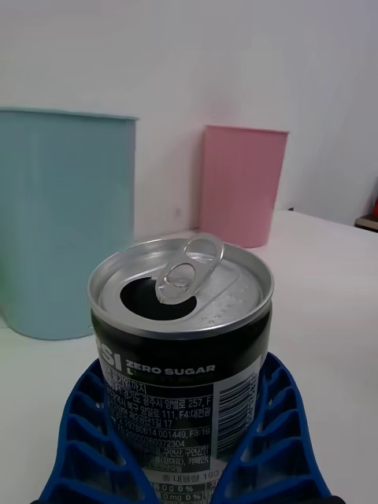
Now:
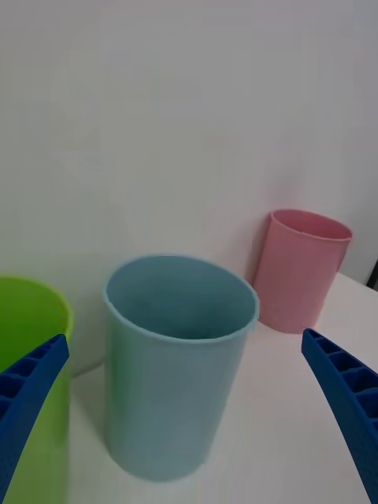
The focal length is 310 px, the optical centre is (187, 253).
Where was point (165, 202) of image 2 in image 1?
[74, 83]
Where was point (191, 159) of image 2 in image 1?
[97, 38]
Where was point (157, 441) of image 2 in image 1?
[36, 273]
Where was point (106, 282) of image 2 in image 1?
out of view
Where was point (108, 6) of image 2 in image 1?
out of view
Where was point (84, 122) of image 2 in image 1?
out of view
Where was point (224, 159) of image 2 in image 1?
[138, 47]
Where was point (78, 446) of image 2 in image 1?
out of view
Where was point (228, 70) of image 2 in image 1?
out of view
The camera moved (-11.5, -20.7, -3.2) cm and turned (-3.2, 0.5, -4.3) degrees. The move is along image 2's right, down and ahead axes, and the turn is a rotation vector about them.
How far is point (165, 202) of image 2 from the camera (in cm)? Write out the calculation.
Same point in image 1: (74, 83)
Lens distortion: small
With the camera's turn undone = (74, 83) rotated by (3.2, -0.5, 4.3) degrees = (81, 51)
Parallax in y = 51 − 202 = -151 px
Pixels from centre = 51 − 253 = -202 px
Depth = (focal length × move down − pixels from centre × move ahead) ÷ parallax = (310 × (-20.7) − (-202) × (-3.2)) ÷ (-151) = (-6417 − 646.4) ÷ (-151) = -7063.4 ÷ (-151) = 46.8 cm
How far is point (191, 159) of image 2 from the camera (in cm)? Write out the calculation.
Same point in image 1: (97, 38)
Lens distortion: small
With the camera's turn undone = (97, 38) rotated by (3.2, -0.5, 4.3) degrees = (108, 4)
Parallax in y = 4 − 159 = -155 px
Pixels from centre = 4 − 253 = -249 px
Depth = (focal length × move down − pixels from centre × move ahead) ÷ parallax = (310 × (-20.7) − (-249) × (-3.2)) ÷ (-155) = (-6417 − 796.8) ÷ (-155) = -7213.8 ÷ (-155) = 46.5 cm
